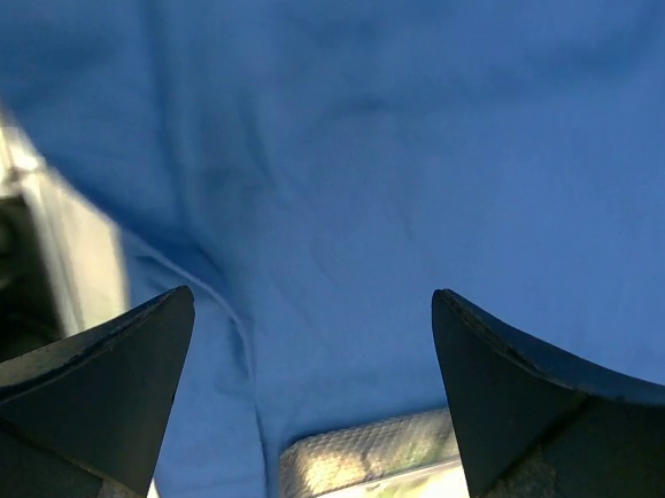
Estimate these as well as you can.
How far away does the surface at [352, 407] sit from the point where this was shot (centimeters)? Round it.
Roughly 41 cm.

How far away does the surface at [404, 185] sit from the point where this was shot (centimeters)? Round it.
Roughly 34 cm.

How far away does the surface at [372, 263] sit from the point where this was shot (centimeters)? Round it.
Roughly 36 cm.

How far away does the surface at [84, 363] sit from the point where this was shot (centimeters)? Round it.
Roughly 8 cm.

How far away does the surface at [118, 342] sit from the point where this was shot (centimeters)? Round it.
Roughly 10 cm.

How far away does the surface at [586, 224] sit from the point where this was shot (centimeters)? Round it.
Roughly 40 cm.

